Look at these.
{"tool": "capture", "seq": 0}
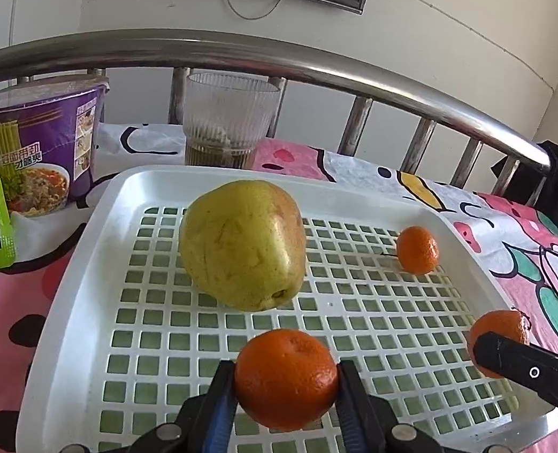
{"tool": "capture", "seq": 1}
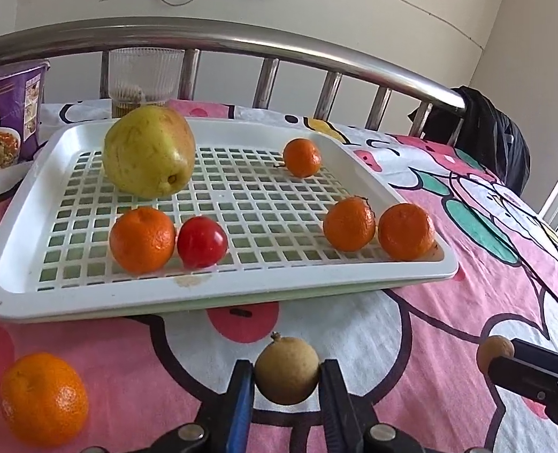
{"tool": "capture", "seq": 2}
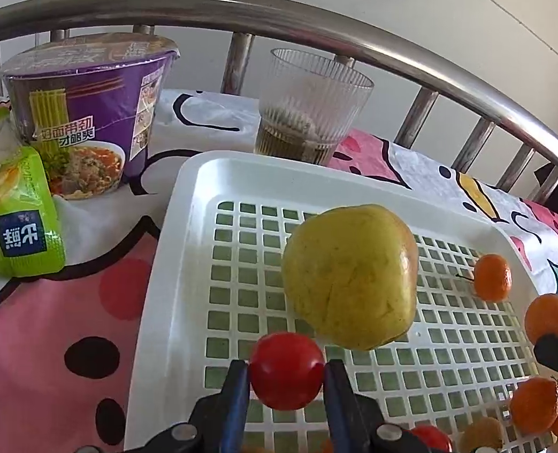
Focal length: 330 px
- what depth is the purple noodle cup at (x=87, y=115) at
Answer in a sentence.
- I'd say 0.169 m.
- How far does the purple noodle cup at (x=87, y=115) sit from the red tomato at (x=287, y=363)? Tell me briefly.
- About 0.179 m.
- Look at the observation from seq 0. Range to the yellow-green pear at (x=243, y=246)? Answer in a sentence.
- The depth is 0.153 m.
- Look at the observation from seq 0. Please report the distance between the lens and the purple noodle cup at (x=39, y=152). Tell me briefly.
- Around 0.201 m.
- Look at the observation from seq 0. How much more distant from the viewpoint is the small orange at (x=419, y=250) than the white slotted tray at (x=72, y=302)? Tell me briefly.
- Just about 0.104 m.
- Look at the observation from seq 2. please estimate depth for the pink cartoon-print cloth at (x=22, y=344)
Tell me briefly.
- Around 0.121 m.
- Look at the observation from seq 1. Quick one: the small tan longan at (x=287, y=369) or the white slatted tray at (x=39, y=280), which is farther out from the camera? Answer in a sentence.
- The farther one is the white slatted tray.
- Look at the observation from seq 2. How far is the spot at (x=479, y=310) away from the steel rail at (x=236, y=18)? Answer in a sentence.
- My estimate is 0.418 m.
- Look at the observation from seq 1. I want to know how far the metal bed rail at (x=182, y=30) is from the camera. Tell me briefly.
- Looks like 0.459 m.
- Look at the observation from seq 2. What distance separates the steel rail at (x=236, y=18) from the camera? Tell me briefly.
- 0.360 m, roughly.
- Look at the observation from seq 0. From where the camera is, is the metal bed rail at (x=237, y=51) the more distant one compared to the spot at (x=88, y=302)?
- Yes
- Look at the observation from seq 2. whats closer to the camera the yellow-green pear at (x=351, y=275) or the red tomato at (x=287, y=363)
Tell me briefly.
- Closer: the red tomato
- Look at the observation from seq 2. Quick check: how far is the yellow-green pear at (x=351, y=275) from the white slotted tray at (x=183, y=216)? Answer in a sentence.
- That's roughly 0.096 m.
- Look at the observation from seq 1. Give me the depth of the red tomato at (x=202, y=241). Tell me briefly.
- Looks like 0.175 m.
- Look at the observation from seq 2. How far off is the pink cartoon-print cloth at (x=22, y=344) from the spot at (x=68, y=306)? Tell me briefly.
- Best guess: 0.034 m.
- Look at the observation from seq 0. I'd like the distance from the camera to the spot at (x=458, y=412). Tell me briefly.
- Around 0.150 m.
